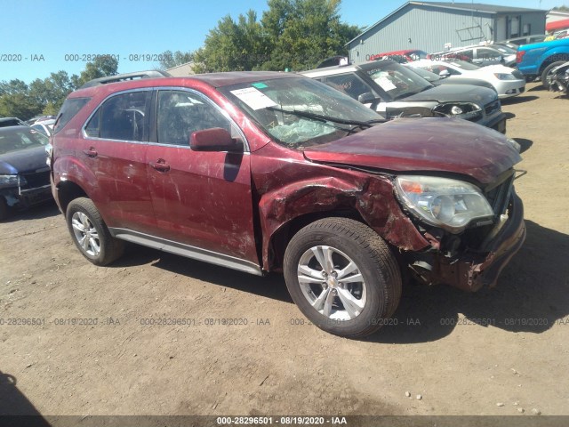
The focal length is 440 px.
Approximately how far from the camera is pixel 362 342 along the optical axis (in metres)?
3.11

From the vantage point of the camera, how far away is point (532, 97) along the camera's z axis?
13844mm

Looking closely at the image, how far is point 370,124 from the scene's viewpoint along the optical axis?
12.5 feet

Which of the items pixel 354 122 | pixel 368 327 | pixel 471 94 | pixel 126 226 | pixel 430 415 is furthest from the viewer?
pixel 471 94

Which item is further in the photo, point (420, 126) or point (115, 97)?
point (115, 97)

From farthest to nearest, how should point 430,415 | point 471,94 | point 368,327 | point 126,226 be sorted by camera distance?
point 471,94 > point 126,226 > point 368,327 > point 430,415

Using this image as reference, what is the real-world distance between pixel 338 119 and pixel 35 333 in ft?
10.6

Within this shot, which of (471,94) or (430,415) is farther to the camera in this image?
(471,94)

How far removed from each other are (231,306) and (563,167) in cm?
503

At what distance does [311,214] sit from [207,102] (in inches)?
50.5

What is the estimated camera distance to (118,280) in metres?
4.65

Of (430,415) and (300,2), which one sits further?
(300,2)

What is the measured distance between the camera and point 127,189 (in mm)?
4129

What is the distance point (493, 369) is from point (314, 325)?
1.24 m

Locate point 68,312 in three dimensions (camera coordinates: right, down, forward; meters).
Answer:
(-2.02, 0.93, 4.14)

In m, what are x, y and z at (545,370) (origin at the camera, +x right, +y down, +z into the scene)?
(1.54, 0.92, 2.60)

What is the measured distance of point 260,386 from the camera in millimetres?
2822

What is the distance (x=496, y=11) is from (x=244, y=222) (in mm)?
38401

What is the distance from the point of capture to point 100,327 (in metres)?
3.81

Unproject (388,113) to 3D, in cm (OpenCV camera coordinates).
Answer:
(166, -159, 704)

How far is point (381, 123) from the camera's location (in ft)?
12.7

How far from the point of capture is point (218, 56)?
40.8 meters

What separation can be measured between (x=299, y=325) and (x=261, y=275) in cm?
48
